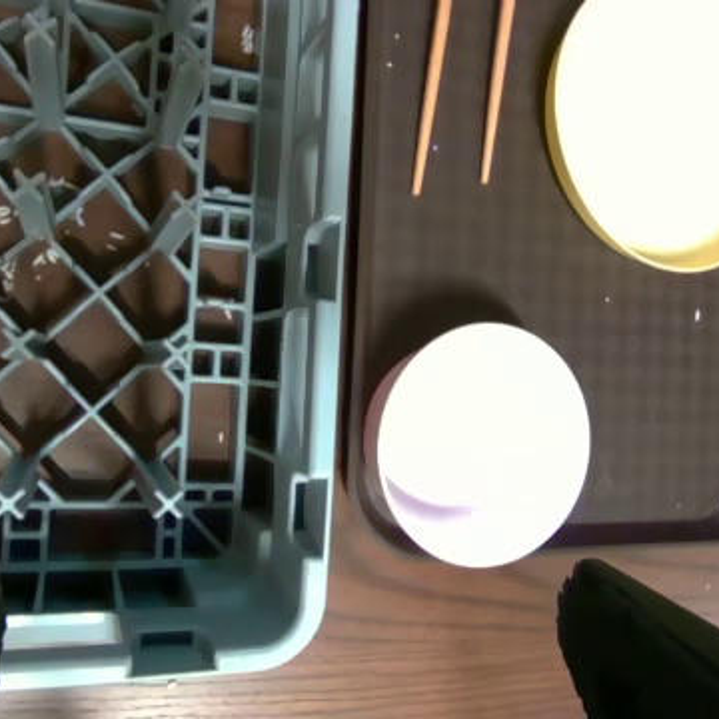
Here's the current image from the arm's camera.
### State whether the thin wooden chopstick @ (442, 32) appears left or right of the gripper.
right

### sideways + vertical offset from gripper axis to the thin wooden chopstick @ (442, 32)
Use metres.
0.088 right, then 0.078 up

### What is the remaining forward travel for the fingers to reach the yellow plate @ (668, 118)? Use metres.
0.366

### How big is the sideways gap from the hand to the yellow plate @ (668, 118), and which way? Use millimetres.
244 right

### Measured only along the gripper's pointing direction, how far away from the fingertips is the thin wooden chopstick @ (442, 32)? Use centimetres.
33.3

